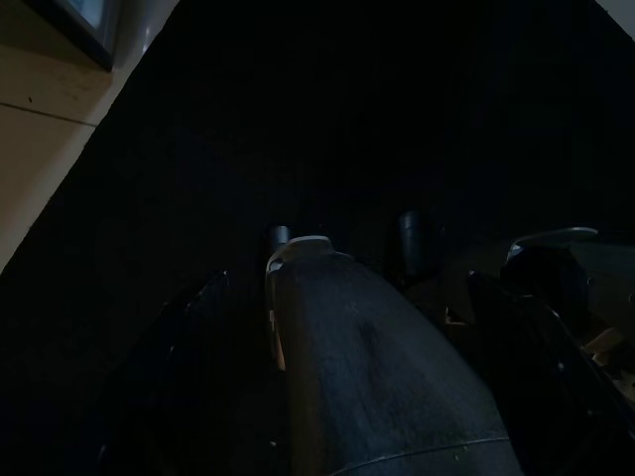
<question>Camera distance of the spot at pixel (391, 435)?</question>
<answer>10.5 centimetres</answer>
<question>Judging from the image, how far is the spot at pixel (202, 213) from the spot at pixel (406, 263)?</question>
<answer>31.8 centimetres</answer>
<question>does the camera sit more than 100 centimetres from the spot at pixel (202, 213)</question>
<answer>no</answer>
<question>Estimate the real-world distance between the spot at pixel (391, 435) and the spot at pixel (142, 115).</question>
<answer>57.6 centimetres</answer>
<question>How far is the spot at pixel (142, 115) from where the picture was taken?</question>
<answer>55.9 centimetres</answer>
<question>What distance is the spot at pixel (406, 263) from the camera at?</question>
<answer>61.5 centimetres</answer>
